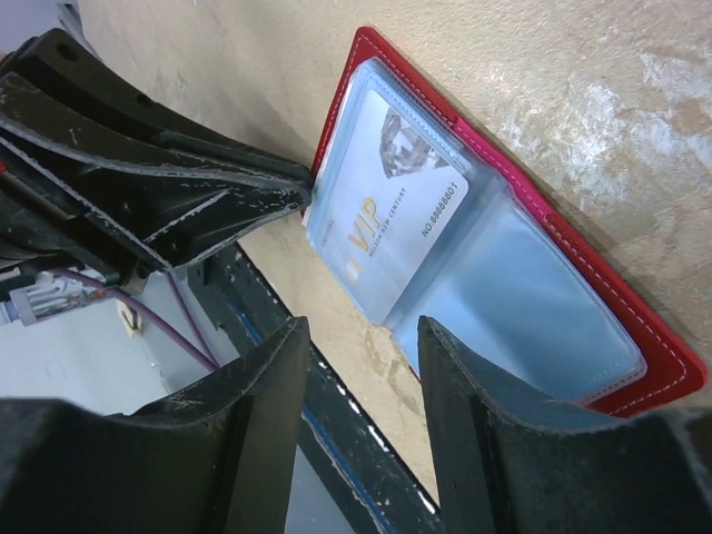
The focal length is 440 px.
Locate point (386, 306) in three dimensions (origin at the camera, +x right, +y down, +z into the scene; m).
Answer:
(0.009, 0.014, 0.188)

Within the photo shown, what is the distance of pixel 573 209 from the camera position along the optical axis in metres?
0.126

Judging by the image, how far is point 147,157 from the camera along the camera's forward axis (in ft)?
0.577

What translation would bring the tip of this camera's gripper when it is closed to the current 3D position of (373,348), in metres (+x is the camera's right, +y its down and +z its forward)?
(0.006, 0.022, 0.084)

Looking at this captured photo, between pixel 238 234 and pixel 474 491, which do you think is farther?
pixel 238 234

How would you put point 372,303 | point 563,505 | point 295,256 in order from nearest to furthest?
point 563,505, point 372,303, point 295,256

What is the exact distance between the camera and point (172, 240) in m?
0.212

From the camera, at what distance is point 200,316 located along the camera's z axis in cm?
45.2

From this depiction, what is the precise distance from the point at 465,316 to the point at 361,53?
0.106 meters

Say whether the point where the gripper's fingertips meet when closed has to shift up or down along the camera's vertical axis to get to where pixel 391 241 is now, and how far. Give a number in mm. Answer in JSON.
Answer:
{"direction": "up", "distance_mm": 30}

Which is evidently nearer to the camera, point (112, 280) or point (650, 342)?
point (650, 342)

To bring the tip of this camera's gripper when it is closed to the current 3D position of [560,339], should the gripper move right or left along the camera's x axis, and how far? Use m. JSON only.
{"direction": "right", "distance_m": 0.060}

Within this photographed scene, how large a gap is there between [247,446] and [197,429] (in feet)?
0.077

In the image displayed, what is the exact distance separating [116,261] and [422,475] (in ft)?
0.625

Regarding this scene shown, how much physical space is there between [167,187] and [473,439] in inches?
6.80

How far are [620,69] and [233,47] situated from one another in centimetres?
20.7

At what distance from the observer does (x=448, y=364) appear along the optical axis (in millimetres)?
99

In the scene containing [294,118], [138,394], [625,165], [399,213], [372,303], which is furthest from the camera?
[138,394]

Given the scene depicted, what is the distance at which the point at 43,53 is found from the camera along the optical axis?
0.166m

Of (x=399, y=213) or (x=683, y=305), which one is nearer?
(x=683, y=305)

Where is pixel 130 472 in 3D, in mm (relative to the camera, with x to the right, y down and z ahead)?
(-25, 21, 45)

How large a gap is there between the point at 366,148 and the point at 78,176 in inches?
4.61

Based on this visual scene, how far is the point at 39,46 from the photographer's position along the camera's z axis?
0.543 ft

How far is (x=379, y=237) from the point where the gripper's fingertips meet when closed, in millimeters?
43

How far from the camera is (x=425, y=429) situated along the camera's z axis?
221 millimetres

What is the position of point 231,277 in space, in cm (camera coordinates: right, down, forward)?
(-10.7, 0.3, 35.1)

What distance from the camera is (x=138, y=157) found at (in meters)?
0.174
